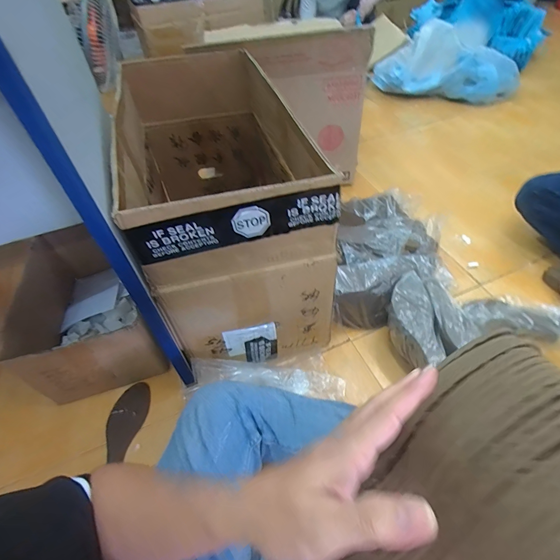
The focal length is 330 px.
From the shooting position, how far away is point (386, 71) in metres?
1.636

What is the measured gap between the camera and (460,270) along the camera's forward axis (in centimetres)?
94.4

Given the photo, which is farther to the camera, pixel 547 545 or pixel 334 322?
pixel 334 322

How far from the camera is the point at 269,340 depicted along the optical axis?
0.713 meters

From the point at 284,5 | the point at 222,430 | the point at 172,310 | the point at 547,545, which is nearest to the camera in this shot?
the point at 547,545

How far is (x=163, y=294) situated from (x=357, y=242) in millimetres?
526

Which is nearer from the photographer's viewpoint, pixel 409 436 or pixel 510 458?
pixel 510 458

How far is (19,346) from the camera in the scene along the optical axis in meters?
0.802

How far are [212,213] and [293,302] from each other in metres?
0.253

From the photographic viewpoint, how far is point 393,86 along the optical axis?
64.01 inches

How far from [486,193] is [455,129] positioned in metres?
0.441

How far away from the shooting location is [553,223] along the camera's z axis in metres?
0.873

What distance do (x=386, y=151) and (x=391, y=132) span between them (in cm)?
11.1

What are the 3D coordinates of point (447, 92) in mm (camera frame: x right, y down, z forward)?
(791, -883, 1581)

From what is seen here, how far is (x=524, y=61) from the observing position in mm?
1766

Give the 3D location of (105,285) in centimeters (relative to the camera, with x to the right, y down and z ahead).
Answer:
(-48.7, 1.6, 93.3)

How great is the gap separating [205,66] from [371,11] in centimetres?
139.0

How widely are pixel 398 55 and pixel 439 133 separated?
527 millimetres

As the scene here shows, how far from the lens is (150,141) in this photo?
0.929 m

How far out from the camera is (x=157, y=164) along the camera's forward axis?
94.7cm

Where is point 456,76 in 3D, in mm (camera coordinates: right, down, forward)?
(801, -923, 1521)

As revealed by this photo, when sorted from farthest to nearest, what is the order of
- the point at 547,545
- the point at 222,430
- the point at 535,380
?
the point at 222,430
the point at 535,380
the point at 547,545

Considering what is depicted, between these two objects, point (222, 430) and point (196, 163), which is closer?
point (222, 430)
